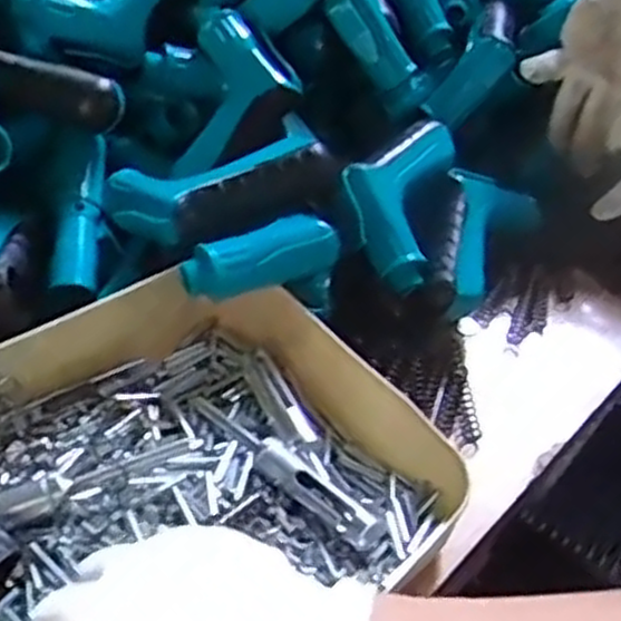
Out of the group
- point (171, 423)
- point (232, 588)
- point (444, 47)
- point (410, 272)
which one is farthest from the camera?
point (444, 47)

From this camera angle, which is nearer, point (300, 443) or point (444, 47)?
point (300, 443)

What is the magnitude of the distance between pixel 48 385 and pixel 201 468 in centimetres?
10.9

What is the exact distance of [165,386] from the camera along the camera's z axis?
479 mm

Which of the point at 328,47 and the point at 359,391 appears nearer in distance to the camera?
the point at 359,391

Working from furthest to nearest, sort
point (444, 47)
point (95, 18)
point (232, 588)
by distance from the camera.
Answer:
point (444, 47) → point (95, 18) → point (232, 588)

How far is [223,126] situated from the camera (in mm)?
517

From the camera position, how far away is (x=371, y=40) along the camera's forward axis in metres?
0.551

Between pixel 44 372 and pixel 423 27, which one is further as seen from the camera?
pixel 423 27

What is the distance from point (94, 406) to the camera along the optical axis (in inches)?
17.50

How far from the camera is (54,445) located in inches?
17.15

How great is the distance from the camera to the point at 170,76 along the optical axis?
56.0 cm

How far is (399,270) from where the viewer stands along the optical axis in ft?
1.650

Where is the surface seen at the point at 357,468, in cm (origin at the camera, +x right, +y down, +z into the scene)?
(2.6, 8.5, 44.1)

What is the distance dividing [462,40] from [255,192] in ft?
0.773

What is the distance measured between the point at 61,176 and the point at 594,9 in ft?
1.236

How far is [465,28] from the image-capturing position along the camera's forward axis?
61.3 centimetres

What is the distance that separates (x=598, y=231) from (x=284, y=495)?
0.308 meters

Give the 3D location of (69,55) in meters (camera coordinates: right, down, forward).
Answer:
(-0.157, -0.170, 0.565)

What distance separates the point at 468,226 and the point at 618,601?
28.9 centimetres

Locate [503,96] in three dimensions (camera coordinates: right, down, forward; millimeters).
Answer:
(152, -168, 626)

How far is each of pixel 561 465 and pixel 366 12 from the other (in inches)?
12.65

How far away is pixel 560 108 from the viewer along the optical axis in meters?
0.586
